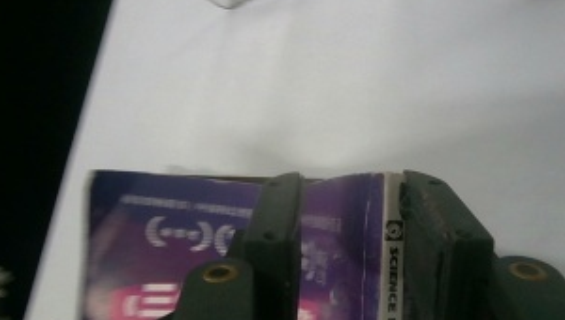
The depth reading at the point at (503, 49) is 14.4 cm.
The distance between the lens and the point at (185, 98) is 32.9 cm.
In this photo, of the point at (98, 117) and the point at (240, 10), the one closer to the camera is the point at (240, 10).
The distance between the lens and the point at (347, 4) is 21.4 cm.
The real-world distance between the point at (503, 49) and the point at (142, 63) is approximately 36.0 cm.
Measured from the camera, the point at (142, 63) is 42.4 cm away.
